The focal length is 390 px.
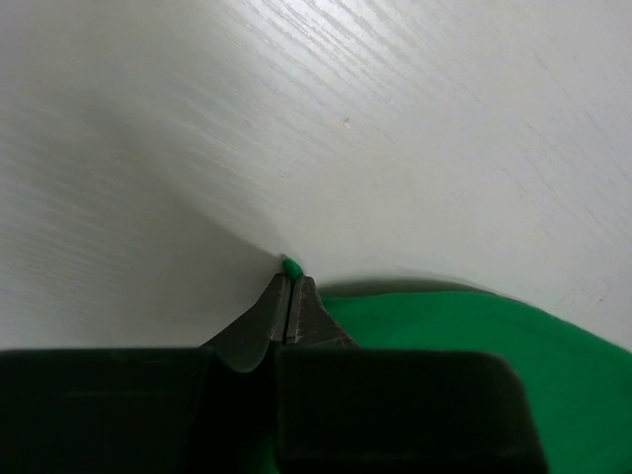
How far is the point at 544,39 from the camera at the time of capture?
0.431 feet

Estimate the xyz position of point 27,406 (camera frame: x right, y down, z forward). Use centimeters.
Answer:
(-2.3, 1.4, 3.1)

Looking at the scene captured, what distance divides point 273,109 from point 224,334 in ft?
0.224

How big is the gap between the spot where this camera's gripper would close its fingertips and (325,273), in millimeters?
14

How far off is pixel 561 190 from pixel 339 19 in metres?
0.127

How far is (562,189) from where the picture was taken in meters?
0.171

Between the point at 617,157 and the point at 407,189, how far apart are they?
0.105 metres

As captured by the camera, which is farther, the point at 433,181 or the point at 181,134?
the point at 433,181

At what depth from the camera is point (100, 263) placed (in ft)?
0.414

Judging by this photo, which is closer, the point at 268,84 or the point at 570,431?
the point at 268,84

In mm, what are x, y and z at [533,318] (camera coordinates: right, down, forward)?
(122, 42, 209)

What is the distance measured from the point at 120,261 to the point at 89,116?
47 millimetres

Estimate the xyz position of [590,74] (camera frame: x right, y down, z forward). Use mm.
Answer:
(106, -62, 144)

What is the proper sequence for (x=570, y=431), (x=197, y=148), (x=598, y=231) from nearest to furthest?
(x=197, y=148) → (x=598, y=231) → (x=570, y=431)

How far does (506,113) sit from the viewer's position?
0.466ft

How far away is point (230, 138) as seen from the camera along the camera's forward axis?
0.388 ft

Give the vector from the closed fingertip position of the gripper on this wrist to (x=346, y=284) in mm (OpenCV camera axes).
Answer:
(21, 2, 13)

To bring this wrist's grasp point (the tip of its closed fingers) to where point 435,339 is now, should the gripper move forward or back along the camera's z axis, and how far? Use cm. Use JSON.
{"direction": "forward", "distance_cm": 4.1}

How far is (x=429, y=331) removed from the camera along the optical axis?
0.186 metres

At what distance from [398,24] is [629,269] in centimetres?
20.6

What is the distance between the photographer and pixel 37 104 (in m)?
0.099

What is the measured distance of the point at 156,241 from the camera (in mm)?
128

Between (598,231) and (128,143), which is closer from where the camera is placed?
(128,143)

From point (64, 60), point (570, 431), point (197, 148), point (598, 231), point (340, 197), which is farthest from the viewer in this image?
point (570, 431)

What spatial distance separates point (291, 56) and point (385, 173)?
0.172 ft

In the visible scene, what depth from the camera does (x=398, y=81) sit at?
0.124 metres

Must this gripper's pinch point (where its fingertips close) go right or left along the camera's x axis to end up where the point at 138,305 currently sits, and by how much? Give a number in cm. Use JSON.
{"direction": "left", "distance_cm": 5.5}
